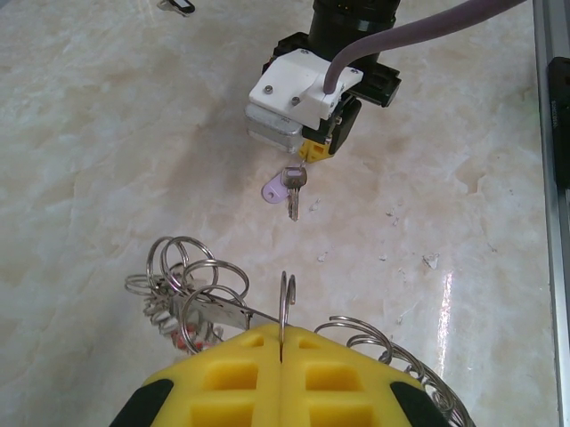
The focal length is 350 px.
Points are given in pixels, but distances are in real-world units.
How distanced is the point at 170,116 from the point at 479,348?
1.207 feet

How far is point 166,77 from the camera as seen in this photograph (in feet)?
1.36

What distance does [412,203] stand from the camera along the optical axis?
1.105 feet

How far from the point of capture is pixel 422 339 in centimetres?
27.7

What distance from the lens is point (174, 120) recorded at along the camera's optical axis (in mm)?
382

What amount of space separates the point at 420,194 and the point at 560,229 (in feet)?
0.43

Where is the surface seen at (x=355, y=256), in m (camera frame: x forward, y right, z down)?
(0.310, 0.068, 0.036)

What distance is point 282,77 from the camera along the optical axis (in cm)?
22.9

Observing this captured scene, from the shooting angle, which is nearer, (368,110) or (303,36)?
(303,36)

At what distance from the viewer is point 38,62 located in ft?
1.39

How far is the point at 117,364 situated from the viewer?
0.27m

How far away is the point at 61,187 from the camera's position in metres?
0.34

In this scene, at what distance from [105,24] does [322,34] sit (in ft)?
1.19

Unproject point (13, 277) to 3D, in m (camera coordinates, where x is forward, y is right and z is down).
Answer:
(0.295, -0.226, 0.053)

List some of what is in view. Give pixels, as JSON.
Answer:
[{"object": "keyring", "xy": [287, 300]}]

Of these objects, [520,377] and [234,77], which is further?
[234,77]

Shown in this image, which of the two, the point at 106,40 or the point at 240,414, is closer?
the point at 240,414

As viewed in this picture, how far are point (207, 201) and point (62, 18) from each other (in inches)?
14.26
